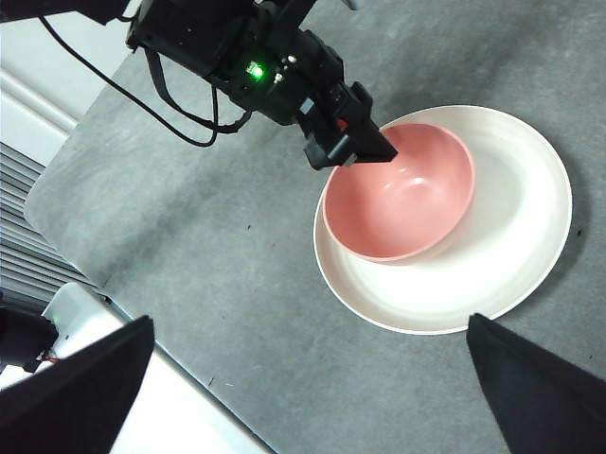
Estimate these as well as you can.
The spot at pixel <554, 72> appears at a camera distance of 14.4 in.
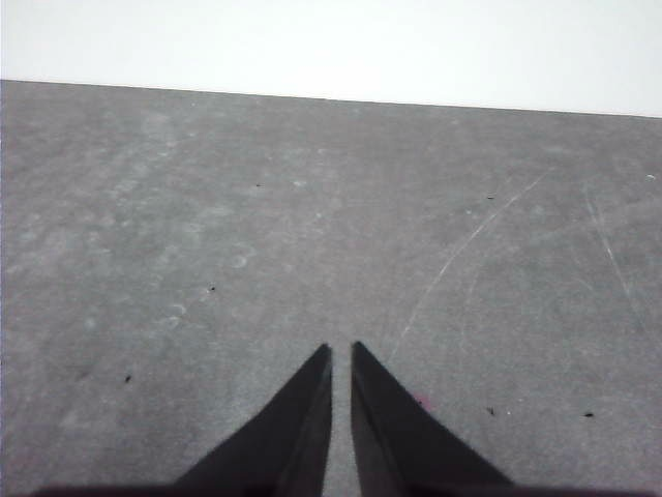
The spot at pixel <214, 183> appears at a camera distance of 17.6 in.
